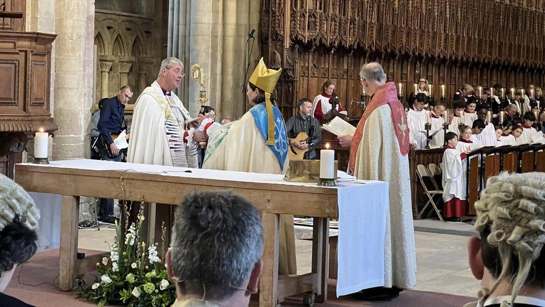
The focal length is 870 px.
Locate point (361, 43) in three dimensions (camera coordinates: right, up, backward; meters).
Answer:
(1.60, 1.99, -15.76)

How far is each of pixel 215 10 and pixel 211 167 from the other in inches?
300

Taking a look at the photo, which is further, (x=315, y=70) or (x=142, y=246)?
(x=315, y=70)

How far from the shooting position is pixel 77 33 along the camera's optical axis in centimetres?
1005

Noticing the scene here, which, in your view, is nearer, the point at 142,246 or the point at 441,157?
the point at 142,246

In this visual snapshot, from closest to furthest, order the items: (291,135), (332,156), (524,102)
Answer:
(332,156)
(291,135)
(524,102)

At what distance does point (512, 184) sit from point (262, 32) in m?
12.6

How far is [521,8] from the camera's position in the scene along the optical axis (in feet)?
72.3

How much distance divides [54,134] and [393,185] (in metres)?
4.79

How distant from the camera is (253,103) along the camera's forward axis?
697 cm

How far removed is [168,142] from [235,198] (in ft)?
17.3

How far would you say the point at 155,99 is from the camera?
7398 mm

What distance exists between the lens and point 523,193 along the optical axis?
214cm

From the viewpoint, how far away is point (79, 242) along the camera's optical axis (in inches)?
359

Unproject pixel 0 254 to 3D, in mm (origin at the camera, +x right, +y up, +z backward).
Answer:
(-766, -283, -2455)

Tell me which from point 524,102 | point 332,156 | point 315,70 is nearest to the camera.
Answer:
point 332,156

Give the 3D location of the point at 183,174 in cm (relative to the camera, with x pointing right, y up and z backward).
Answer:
(-63, -15, -618)

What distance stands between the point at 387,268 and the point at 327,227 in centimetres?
55

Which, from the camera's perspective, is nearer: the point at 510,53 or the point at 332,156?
the point at 332,156

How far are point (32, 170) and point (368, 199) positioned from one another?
2.59 m

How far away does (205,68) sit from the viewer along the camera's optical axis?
1389 cm

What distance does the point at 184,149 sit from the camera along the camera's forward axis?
7.56 m

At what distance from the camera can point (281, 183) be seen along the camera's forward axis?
574 centimetres
